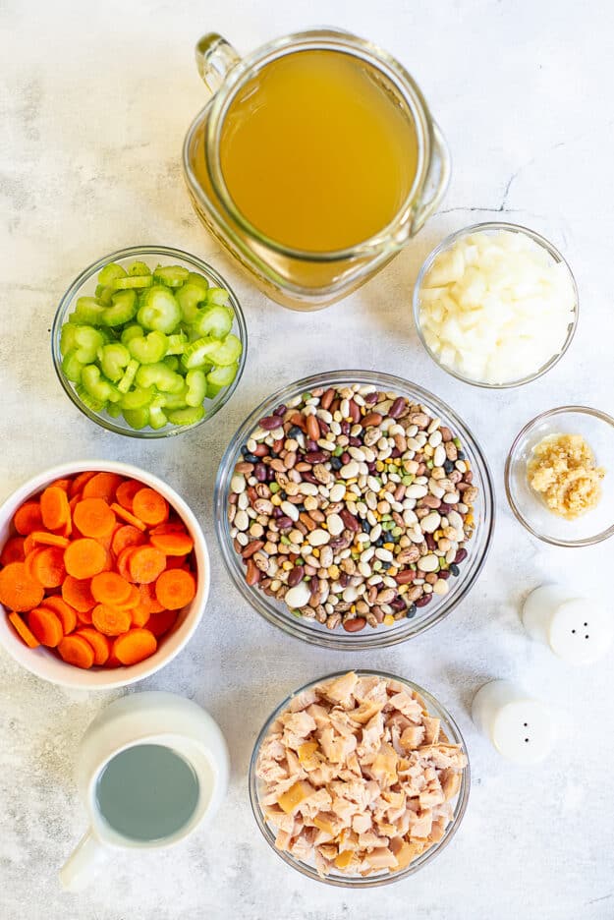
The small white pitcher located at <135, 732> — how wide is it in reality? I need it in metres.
The small white pitcher located at <135, 732> is approximately 0.087 m in width.
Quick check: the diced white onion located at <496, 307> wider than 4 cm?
yes
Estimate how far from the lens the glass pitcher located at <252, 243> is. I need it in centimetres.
From the viewpoint of this photo, the glass pitcher located at <252, 243> is 60.2 cm away.
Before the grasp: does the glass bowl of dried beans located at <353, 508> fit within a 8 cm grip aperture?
no
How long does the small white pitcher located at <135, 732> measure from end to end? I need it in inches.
The overall length of the small white pitcher located at <135, 732> works out to 5.1 in.
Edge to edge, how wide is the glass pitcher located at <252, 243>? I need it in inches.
Width-wise, the glass pitcher located at <252, 243> comes in at 5.3 in.
